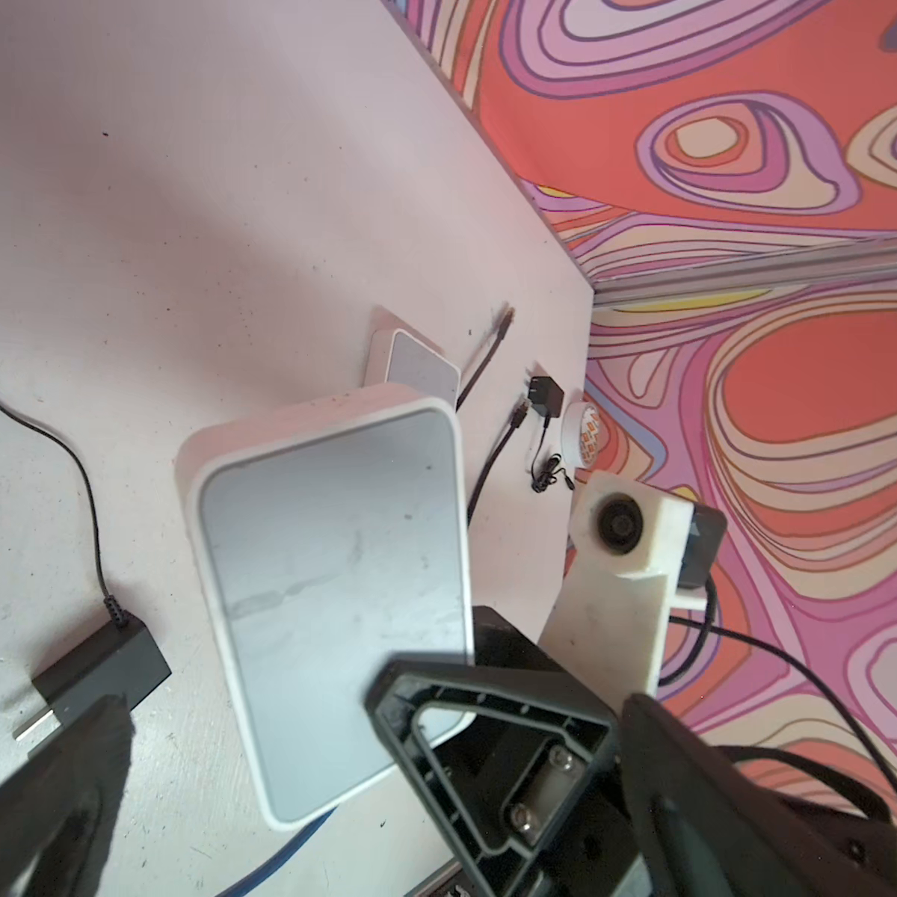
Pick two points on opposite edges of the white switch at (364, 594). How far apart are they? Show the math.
Actual size ≈ 7.0 cm
Edge pixels: (214, 634), (469, 567)
Size in pixels = √((469 - 214)² + (634 - 567)²) = 264 px
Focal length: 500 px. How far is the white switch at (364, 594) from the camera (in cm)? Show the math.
Depth = focal length × actual size / size in pixels = 500 × 7.0 / 264 = 13.3 cm
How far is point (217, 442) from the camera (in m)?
0.111
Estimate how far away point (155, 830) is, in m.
0.288
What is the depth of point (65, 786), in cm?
7.7
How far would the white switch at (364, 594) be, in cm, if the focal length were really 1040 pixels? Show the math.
Depth = focal length × actual size / size in pixels = 1040 × 7.0 / 264 = 27.6 cm
